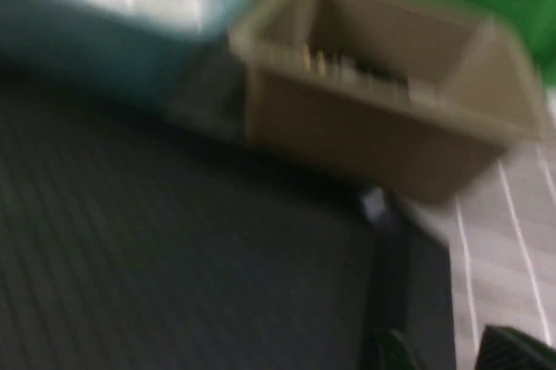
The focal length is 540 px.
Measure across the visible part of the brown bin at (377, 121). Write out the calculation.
Physical span ≈ 22.0 cm
Edge pixels: (246, 101), (546, 101)
Span in the image = 546 - 246 = 300 px
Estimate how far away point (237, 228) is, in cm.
34.3
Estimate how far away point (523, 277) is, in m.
0.382
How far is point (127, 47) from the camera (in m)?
0.378
